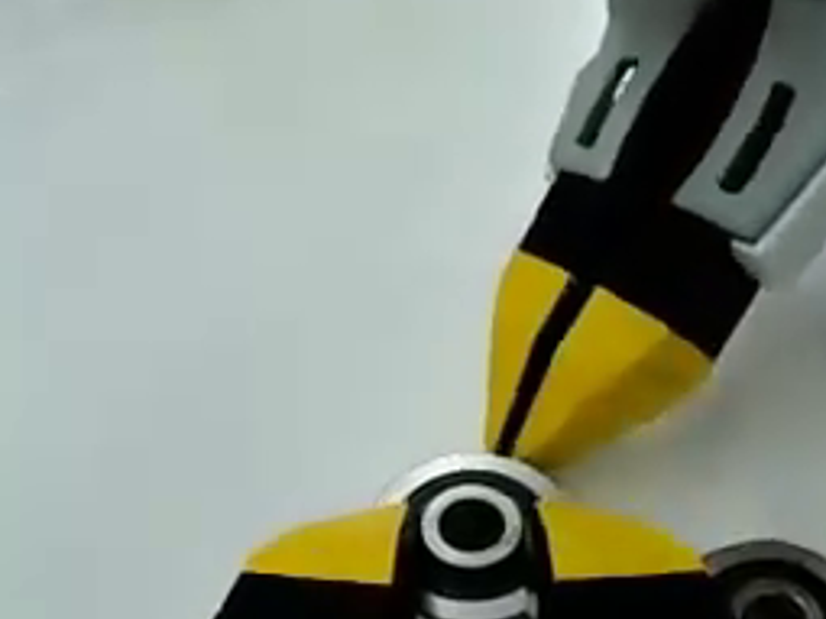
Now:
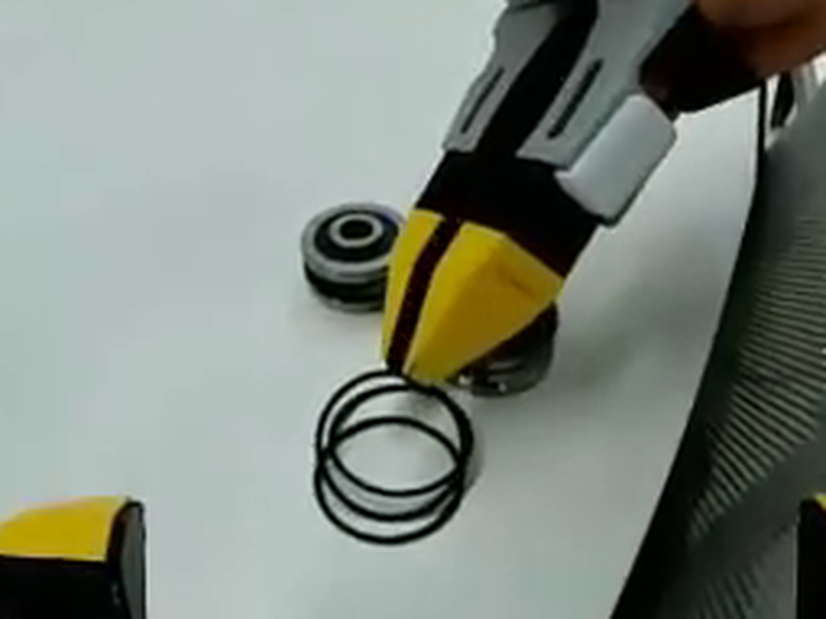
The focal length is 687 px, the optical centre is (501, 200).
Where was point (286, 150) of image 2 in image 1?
[281, 324]
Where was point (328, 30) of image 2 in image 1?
[301, 124]
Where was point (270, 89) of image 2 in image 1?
[236, 219]
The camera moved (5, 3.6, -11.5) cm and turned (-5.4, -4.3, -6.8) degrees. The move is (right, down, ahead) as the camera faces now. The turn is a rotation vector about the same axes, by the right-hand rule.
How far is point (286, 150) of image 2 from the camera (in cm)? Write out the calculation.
In image 1: (281, 324)
Lens distortion: too large to triangulate
Depth ≈ 32.7 cm
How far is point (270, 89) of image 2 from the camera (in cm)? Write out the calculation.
In image 1: (236, 219)
Lens distortion: too large to triangulate
Depth ≈ 38.1 cm
